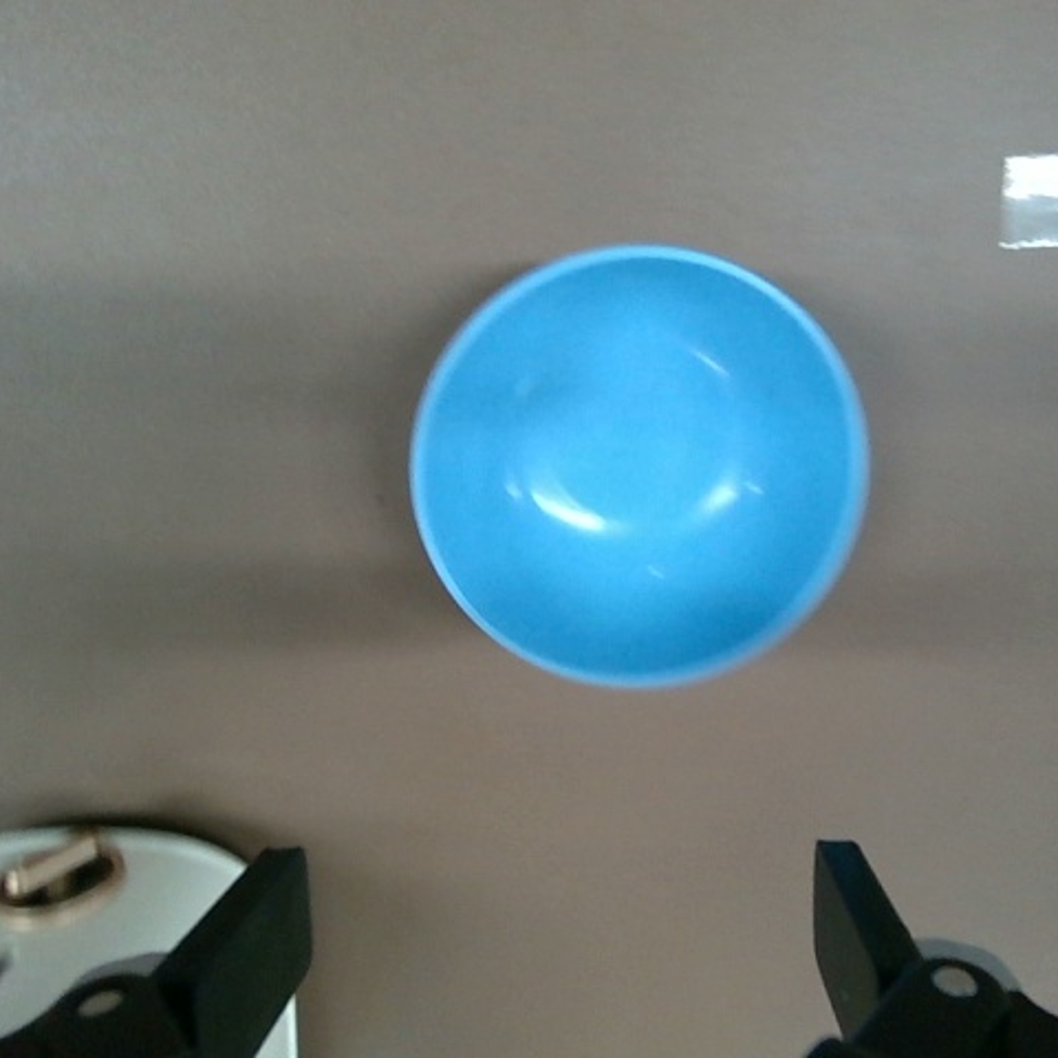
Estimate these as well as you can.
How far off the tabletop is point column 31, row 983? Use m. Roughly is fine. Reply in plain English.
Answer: Point column 31, row 983 is 0.08 m above the tabletop.
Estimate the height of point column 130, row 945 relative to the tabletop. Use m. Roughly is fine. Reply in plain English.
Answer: Relative to the tabletop, the height of point column 130, row 945 is 0.06 m.
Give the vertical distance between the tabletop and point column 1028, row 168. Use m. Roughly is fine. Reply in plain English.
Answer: Point column 1028, row 168 is 0.00 m above the tabletop.
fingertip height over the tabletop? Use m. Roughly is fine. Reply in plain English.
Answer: To bring its tips level with the tabletop, the hand must descend 0.16 m.
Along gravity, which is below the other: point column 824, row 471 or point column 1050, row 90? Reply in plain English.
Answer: The one that's lower is point column 1050, row 90.
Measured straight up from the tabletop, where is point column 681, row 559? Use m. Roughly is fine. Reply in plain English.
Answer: Relative to the tabletop, the height of point column 681, row 559 is 0.02 m.
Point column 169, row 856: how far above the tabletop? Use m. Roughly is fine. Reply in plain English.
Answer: Measured up from the tabletop, point column 169, row 856 is at 0.02 m.
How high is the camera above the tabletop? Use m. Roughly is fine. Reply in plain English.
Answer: The camera is 0.30 m above the tabletop.
